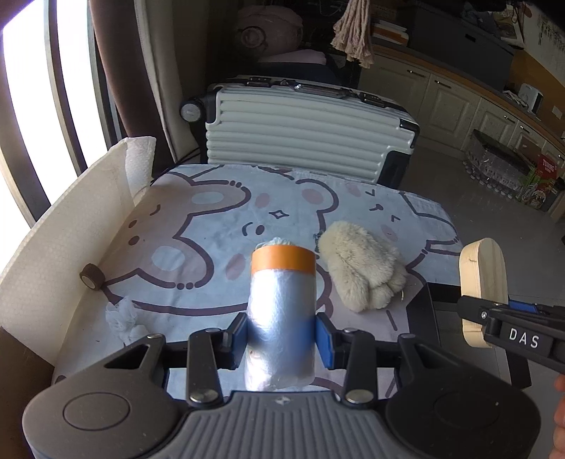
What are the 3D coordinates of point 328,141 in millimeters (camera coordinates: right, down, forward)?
(104, -262, 543)

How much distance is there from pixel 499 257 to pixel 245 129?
536mm

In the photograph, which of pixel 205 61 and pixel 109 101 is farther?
pixel 205 61

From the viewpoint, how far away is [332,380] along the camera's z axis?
312mm

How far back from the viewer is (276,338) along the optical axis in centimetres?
13.5

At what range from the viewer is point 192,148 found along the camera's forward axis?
24.61 inches

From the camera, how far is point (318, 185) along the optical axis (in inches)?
22.54

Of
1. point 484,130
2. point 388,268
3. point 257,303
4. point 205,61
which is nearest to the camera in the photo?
point 257,303

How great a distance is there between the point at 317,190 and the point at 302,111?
0.180 m

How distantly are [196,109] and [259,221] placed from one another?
0.301 meters

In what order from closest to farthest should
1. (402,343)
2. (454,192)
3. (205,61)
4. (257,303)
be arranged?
(402,343) → (257,303) → (205,61) → (454,192)

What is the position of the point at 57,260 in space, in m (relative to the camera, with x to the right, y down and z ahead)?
(-0.337, 0.004, 0.290)

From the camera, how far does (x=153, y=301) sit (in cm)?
36.6

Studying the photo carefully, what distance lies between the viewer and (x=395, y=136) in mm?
510

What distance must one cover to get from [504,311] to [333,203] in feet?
1.480

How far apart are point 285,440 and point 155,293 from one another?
384 millimetres

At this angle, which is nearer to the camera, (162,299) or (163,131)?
(162,299)

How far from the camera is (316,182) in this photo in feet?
1.894

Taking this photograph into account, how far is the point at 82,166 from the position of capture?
0.428m

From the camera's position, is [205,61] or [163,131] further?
[205,61]

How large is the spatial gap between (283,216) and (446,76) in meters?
1.291

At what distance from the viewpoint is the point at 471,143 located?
113.5cm

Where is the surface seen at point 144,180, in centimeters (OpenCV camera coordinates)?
(-31.2, -17.7, 52.5)
